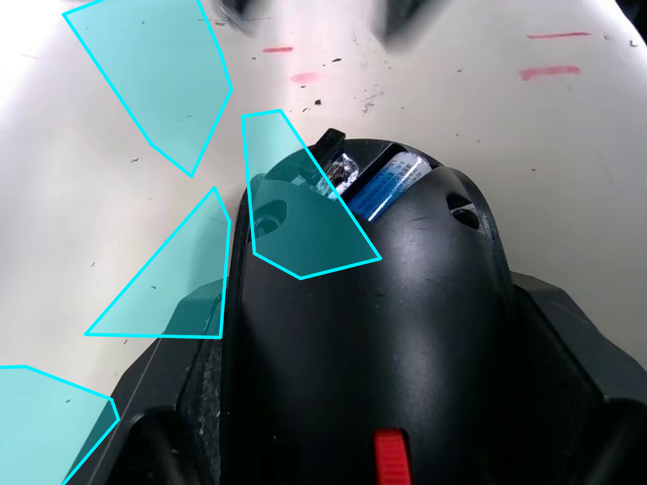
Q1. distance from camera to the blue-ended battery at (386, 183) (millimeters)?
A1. 94 millimetres

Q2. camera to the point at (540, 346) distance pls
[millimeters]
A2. 71 millimetres

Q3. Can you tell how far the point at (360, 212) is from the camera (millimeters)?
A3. 88 millimetres

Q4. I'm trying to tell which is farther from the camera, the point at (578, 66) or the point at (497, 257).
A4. The point at (578, 66)

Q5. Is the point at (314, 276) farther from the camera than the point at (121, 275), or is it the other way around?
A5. The point at (121, 275)

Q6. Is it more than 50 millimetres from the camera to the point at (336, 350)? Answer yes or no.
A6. Yes

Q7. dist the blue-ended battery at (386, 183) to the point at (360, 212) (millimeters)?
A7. 12 millimetres

